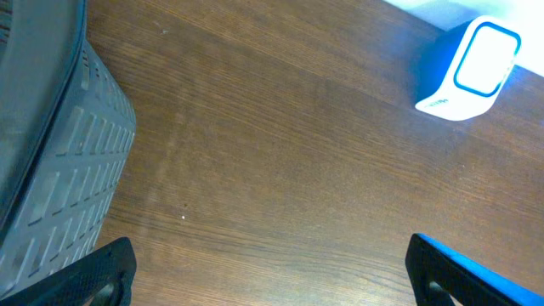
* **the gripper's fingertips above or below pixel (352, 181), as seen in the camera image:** below
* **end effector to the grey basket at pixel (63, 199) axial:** 66 mm
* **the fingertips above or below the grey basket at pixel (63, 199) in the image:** below
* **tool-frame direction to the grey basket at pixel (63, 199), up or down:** down
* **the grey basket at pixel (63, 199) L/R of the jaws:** left
